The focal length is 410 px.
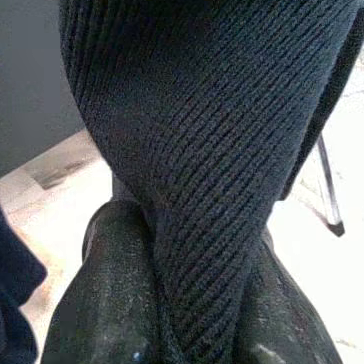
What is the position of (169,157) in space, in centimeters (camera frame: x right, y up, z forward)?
(-0.2, 0.4, 6.3)

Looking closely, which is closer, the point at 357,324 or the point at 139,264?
the point at 139,264

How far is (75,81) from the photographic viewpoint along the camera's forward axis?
72mm

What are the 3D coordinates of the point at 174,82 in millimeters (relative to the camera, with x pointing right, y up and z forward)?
(-1, 16, 66)

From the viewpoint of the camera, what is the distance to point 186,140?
0.062 meters

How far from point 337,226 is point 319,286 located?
0.440 feet

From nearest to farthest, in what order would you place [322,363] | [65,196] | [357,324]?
[322,363]
[357,324]
[65,196]

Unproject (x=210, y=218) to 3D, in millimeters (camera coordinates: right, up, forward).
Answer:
(4, -5, 58)

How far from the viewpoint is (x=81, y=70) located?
70 millimetres

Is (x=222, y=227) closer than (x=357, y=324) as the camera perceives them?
Yes

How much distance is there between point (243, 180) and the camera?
0.192 ft

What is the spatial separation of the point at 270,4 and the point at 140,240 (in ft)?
0.138

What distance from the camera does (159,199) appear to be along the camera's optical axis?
6.4cm

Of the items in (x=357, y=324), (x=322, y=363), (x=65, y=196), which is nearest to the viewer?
(x=322, y=363)

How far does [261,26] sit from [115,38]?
0.023m

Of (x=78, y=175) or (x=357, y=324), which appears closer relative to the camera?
(x=357, y=324)

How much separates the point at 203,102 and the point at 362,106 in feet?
3.753

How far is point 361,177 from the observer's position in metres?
0.957

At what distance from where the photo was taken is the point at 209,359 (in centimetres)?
5.5

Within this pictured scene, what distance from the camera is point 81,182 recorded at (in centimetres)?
93.9

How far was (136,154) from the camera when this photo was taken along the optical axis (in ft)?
0.227

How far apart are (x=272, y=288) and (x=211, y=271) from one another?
11 mm

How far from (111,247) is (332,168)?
3.197ft
